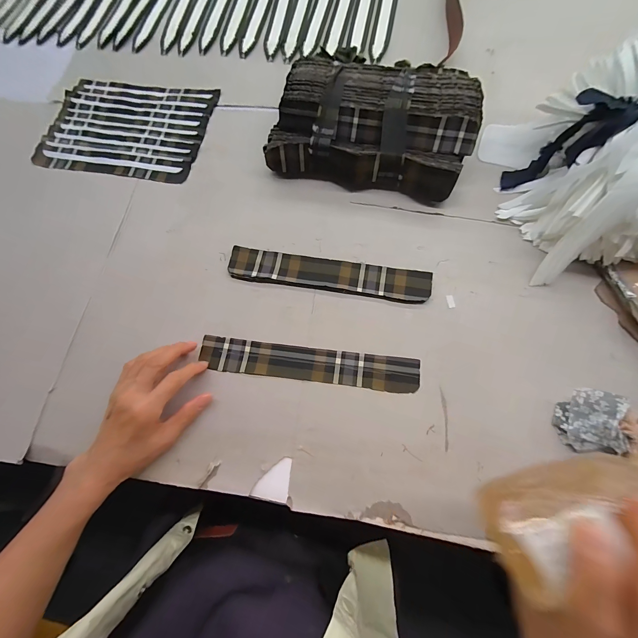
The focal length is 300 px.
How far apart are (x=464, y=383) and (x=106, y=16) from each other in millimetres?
943

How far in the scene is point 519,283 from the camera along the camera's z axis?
0.383 metres

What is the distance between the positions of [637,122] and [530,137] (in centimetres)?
12.9

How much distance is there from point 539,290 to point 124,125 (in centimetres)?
68.1

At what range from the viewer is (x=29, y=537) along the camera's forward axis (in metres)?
0.280

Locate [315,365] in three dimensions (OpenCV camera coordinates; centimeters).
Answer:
(-0.4, 5.5, 35.9)

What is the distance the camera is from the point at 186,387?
34.7cm

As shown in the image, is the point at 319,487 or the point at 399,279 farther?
the point at 399,279

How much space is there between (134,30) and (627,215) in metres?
0.869

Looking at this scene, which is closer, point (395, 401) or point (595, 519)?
point (595, 519)

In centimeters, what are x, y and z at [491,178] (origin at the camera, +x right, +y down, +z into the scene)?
(24.8, -20.2, 43.6)

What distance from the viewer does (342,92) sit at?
40.8cm

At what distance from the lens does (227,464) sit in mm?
329

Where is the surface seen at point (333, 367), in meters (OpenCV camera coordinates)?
(0.017, 0.058, 0.358)

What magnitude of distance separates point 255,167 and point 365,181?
0.172 m

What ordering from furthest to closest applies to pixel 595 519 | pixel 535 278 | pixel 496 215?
1. pixel 496 215
2. pixel 535 278
3. pixel 595 519

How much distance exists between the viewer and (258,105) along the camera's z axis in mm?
508

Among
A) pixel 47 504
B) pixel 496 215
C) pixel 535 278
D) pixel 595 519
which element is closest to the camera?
pixel 595 519

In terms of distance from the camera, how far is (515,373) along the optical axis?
0.344 meters

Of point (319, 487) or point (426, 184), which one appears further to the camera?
point (426, 184)

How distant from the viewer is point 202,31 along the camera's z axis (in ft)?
1.893

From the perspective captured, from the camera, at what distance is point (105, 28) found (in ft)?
1.963

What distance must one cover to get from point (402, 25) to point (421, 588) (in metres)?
0.913
